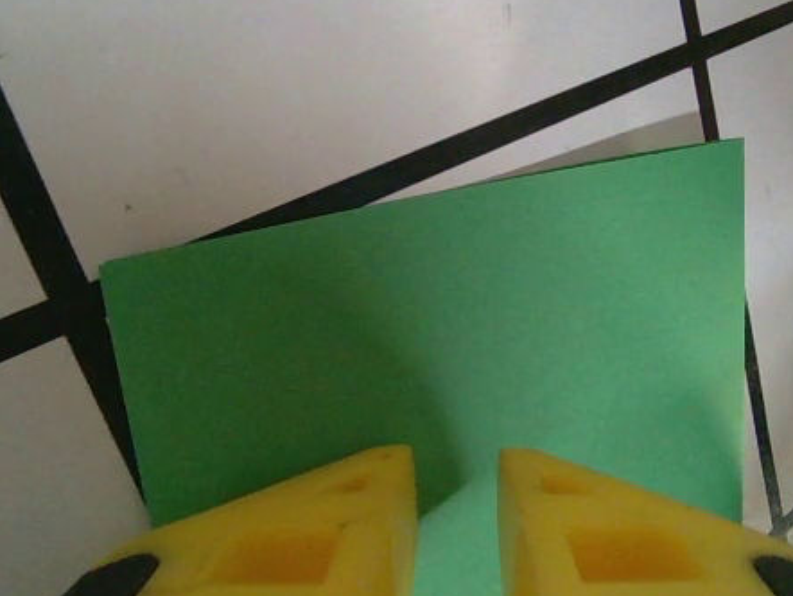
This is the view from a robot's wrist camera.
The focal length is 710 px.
### Describe the move, relative to the hand, that would put the fingertips at the flat green sheet at 461,291. Reply in plain English.
In the end effector's own frame, reaching the flat green sheet at 461,291 takes a move of 0.1 cm to the right, 2.3 cm up and 1.1 cm forward.

